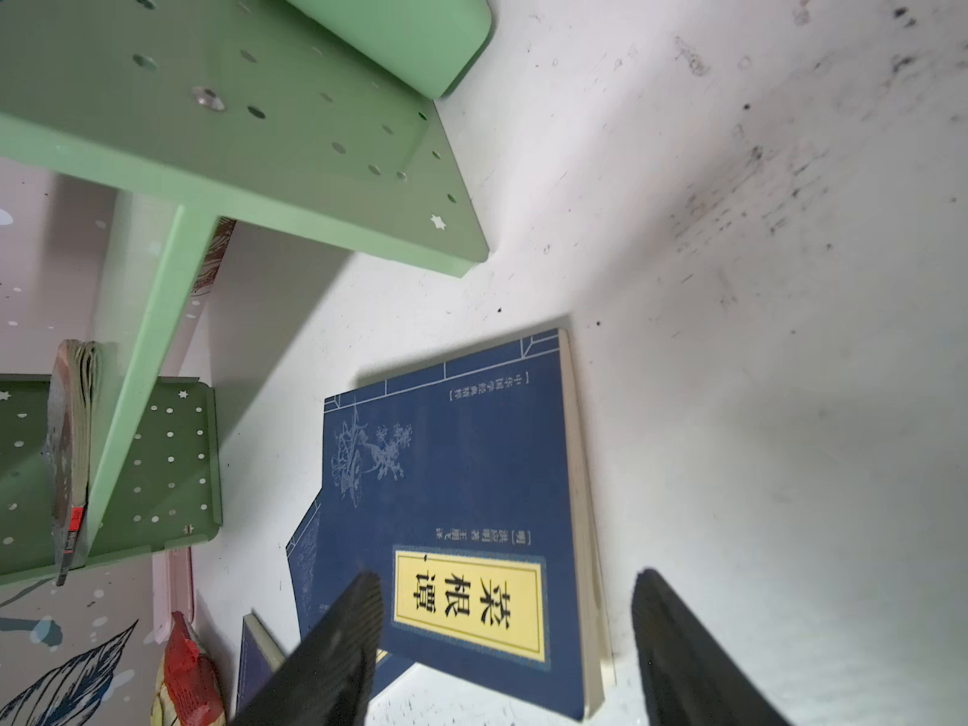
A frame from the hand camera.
- lateral correction for the navy book at 455,492: left
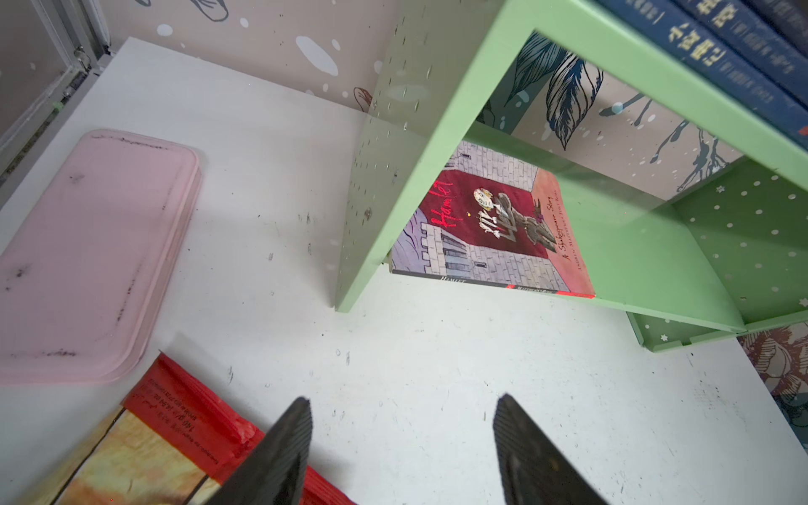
- lateral correction for the pink case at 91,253: left
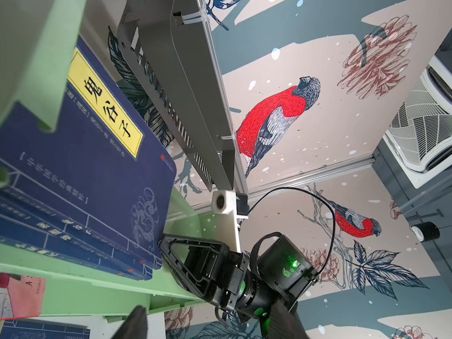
- lateral correction for the yellow label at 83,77: left
